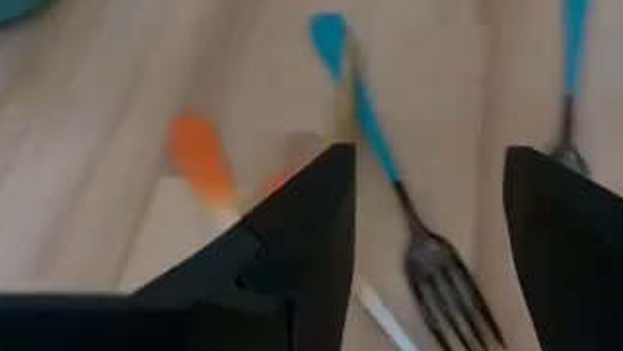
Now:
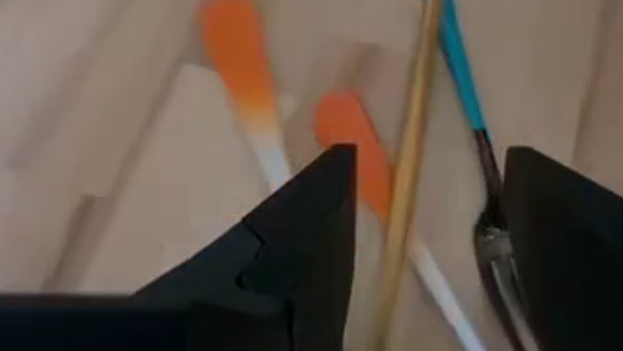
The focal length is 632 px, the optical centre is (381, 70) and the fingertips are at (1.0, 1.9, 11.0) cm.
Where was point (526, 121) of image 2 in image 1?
[433, 171]
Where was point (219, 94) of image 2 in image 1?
[189, 194]
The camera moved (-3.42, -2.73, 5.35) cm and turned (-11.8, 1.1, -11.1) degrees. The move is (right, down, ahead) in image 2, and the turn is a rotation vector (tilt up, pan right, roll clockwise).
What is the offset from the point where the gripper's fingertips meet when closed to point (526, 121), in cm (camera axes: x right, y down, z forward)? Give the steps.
Same point in image 1: (433, 171)
Lens distortion: small
Without the rotation = (433, 171) rotated by (11.8, -1.1, 11.1) degrees = (413, 48)
Shift in x = 413 - 526 = -113 px
Pixels from centre = 413 - 381 = 32 px
Depth = (focal length · move right - pixels from centre · move ahead) / shift = (632 · (-3.42) - 32 · 5.35) / (-113) = (-2161.44 - 171.2) / (-113) = -2332.64 / (-113) = 20.6 cm
Right of the camera = (x - centre x) · depth / focal length = (526 - 381) · 20.6 / 632 = 4.7 cm
Down from the camera = (y - centre y) · depth / focal length = (121 - 70) · 20.6 / 632 = 1.7 cm
From the fingertips = (right, down, depth) - fingertips = (4.7, 1.7, 20.6) - (1.0, 1.9, 11.0) = (3.7, -0.2, 9.6) cm
If I closed now, would that point be between the fingertips? no
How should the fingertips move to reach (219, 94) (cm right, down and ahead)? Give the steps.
Same point in image 1: (189, 194)
Lens distortion: small
Without the rotation = (189, 194) rotated by (11.8, -1.1, 11.1) degrees = (171, 23)
Shift in y = 23 - 94 = -71 px
Pixels from centre = 23 - 70 = -47 px
Depth = (focal length · move down - pixels from centre · move ahead) / shift = (632 · (-2.73) - (-47) · 5.35) / (-71) = (-1725.36 - (-251.45)) / (-71) = -1473.91 / (-71) = 20.8 cm
Right of the camera = (x - centre x) · depth / focal length = (219 - 381) · 20.8 / 632 = -5.3 cm
Down from the camera = (y - centre y) · depth / focal length = (94 - 70) · 20.8 / 632 = 0.8 cm
From the fingertips = (right, down, depth) - fingertips = (-5.3, 0.8, 20.8) - (1.0, 1.9, 11.0) = (-6.3, -1.1, 9.8) cm
If I closed now, would that point be between the fingertips? no
